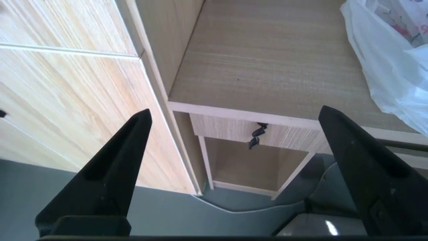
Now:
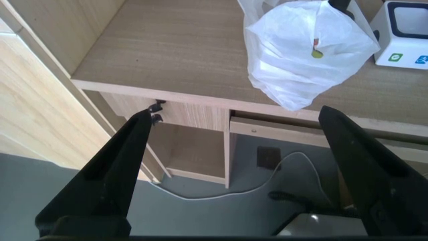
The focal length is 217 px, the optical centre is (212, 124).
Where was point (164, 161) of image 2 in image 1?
[213, 174]
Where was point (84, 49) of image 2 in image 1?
[176, 66]
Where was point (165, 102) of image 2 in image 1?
[267, 125]
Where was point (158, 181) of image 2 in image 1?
[201, 194]
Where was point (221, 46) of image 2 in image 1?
[325, 63]
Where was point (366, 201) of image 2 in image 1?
on the gripper
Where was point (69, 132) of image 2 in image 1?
hidden
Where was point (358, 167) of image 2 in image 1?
on the gripper
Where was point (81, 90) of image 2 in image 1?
[171, 112]
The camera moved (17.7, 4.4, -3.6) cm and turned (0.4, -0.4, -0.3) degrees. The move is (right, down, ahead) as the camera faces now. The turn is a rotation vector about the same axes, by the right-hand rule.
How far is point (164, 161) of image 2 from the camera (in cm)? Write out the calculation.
Match in image 1: (213, 174)
Lens distortion: small
Without the rotation = (213, 174) rotated by (-0.4, 0.4, 0.3) degrees = (214, 176)
Parallax in x = 214 - 164 = 50 px
Pixels from centre = 214 - 212 = 2 px
Depth = (focal length * move right - pixels from centre * move ahead) / parallax = (217 * 17.7 - 2 * (-3.6)) / 50 = (3840.9 - (-7.2)) / 50 = 3848.1 / 50 = 77.0 cm
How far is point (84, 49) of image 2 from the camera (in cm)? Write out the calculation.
Match in image 1: (176, 66)
Lens distortion: small
Without the rotation = (176, 66) rotated by (-0.4, 0.4, 0.3) degrees = (178, 68)
Parallax in x = 178 - 84 = 94 px
Pixels from centre = 178 - 212 = -34 px
Depth = (focal length * move right - pixels from centre * move ahead) / parallax = (217 * 17.7 - (-34) * (-3.6)) / 94 = (3840.9 - 122.4) / 94 = 3718.5 / 94 = 39.6 cm
